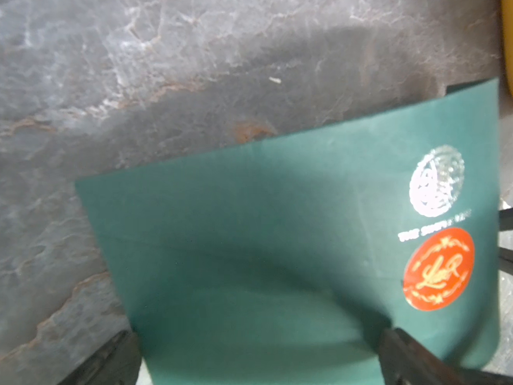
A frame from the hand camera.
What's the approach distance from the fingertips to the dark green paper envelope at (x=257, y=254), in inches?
0.4
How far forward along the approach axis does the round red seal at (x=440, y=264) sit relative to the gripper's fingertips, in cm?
1.6
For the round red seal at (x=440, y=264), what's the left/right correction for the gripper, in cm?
7.1 right
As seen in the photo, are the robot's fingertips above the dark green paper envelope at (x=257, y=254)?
Nope.
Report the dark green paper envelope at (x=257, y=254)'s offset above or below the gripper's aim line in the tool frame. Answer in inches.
1.2 up
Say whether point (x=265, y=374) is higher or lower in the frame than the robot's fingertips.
Lower.
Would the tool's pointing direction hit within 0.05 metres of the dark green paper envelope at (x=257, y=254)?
Yep.
